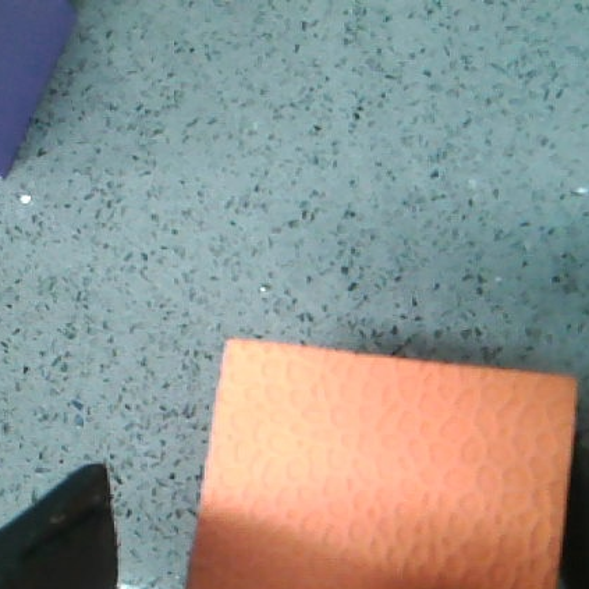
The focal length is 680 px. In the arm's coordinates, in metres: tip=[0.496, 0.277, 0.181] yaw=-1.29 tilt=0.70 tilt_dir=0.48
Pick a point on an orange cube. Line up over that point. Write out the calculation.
Orange cube: at (380, 500)
Spot straight below the gripper: (338, 506)
Gap right in the image ≈ 0.008 m
Gap up in the image ≈ 0.001 m
Image right, in the arm's axes = (cos(yaw), sin(yaw)) = (cos(-1.29), sin(-1.29)) = (0.277, -0.961)
Image up, in the arm's axes = (-sin(yaw), cos(yaw)) = (0.961, 0.277)
Move = gap right * image right + gap up * image up = 0.008 * (0.277, -0.961) + 0.001 * (0.961, 0.277) = (0.003, -0.007) m
Goal = tip + move = (0.496, 0.277) + (0.003, -0.007) = (0.499, 0.270) m
Length of the move = sqrt(0.003^2 + (-0.007)^2) = 0.008 m
Lined up before the move (within 0.02 m)? 0.008 < 0.02, so yes
